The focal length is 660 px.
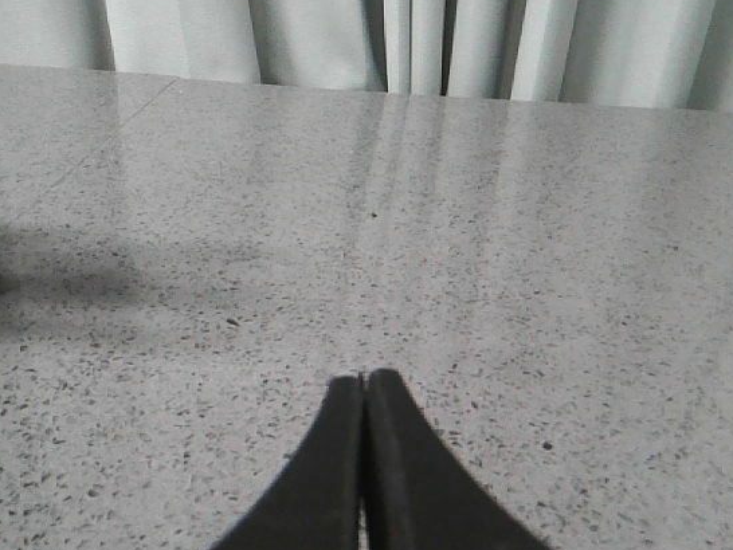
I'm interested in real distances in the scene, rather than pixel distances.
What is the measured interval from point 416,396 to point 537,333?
0.067 metres

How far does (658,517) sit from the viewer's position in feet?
0.644

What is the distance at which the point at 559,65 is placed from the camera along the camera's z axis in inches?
23.55

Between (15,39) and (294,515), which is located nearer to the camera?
(294,515)

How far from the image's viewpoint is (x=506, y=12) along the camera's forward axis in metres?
0.588

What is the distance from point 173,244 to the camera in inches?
12.53

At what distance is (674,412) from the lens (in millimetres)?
235

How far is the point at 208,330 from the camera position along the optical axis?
261 mm

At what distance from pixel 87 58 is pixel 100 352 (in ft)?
1.456

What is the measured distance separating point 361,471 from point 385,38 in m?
0.560

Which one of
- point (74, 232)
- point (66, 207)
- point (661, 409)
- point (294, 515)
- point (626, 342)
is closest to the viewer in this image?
point (294, 515)

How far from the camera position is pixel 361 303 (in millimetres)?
283

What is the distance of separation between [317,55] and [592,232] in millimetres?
361

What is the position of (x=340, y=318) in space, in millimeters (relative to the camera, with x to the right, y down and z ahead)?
(-11, 18, 273)

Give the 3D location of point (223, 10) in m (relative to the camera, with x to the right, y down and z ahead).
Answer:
(-0.124, -0.229, 0.562)

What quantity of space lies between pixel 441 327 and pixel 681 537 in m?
0.112

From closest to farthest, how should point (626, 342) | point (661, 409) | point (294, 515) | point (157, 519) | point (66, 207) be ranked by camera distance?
point (294, 515) → point (157, 519) → point (661, 409) → point (626, 342) → point (66, 207)

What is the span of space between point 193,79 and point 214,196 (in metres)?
0.246

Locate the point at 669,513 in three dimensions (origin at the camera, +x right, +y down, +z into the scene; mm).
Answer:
(89, 70, 198)

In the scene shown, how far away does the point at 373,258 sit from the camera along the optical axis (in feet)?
1.042

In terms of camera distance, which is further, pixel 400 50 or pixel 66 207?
pixel 400 50

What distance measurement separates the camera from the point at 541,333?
27.2cm

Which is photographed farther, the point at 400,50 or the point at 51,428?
the point at 400,50
